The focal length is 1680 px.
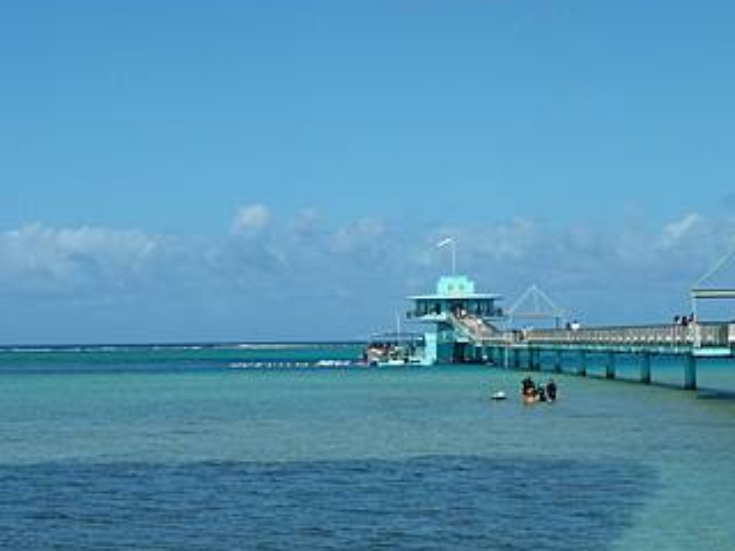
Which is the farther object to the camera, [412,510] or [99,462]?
[99,462]

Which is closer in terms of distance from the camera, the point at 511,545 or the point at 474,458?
the point at 511,545

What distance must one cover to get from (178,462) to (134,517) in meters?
11.8

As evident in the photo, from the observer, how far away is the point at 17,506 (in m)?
29.6

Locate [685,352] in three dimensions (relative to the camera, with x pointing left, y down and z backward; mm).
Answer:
(-14768, 3574, -78149)

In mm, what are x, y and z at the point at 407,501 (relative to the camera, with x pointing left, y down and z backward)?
(-702, 3951, -29369)

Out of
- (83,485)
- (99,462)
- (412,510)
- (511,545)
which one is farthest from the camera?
(99,462)

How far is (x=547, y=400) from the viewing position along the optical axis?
70925 millimetres

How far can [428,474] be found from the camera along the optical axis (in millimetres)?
35138

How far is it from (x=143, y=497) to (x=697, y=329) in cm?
4958

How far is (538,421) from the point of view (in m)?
56.5

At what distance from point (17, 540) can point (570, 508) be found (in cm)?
913

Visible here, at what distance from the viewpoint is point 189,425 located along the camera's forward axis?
5619 centimetres

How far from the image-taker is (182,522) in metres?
26.6

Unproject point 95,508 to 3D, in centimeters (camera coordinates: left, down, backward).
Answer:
(469, 402, -2895)

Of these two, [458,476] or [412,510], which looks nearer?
[412,510]

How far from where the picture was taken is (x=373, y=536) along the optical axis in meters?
24.3

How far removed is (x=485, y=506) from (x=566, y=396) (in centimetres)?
5173

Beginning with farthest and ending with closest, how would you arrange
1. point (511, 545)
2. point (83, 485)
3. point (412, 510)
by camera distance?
point (83, 485) > point (412, 510) > point (511, 545)

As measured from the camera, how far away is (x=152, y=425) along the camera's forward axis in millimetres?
56281

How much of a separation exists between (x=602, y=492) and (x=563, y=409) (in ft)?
114

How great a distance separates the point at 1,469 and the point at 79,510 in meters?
10.1

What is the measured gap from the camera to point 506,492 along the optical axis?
3080cm
